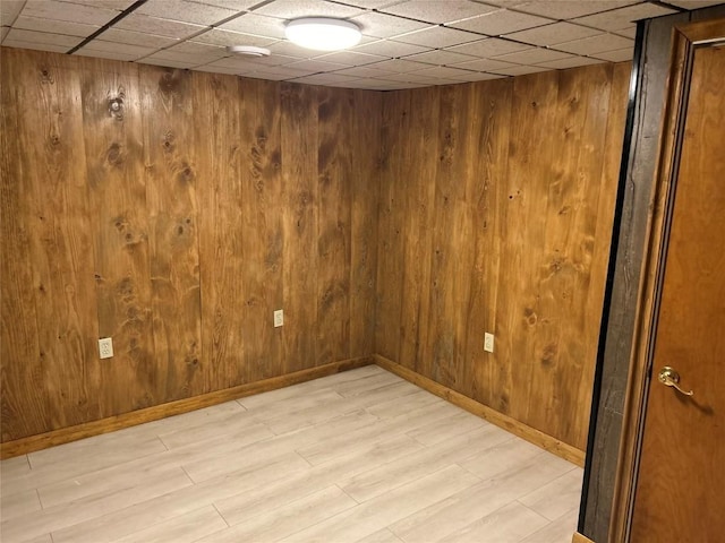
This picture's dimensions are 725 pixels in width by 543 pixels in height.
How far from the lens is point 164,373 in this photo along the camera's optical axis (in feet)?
11.3

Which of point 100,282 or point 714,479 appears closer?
point 714,479

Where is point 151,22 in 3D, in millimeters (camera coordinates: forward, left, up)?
(2072, 810, 958)

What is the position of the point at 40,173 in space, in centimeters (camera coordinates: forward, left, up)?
(285, 170, 52)

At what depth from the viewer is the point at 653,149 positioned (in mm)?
1946

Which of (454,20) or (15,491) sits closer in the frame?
(454,20)

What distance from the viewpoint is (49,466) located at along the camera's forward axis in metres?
2.89

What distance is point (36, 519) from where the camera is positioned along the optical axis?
2.48 metres

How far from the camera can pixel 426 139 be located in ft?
12.3

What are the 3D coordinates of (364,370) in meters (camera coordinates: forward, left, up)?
(4.34, -0.01, -0.80)

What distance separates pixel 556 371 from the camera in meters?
3.12

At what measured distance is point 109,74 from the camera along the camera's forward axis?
9.74 ft

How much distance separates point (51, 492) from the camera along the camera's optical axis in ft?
8.77

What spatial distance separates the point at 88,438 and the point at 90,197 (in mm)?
1417

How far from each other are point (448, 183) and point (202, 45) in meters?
1.81

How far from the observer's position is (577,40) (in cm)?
217

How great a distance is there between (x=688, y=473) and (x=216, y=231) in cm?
280

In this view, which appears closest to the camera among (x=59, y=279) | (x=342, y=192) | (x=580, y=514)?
(x=580, y=514)

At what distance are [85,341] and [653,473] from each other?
2.92 m

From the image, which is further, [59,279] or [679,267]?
[59,279]

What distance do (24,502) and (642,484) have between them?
2766mm

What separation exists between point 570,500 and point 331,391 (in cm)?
178

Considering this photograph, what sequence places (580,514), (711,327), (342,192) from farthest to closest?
1. (342,192)
2. (580,514)
3. (711,327)
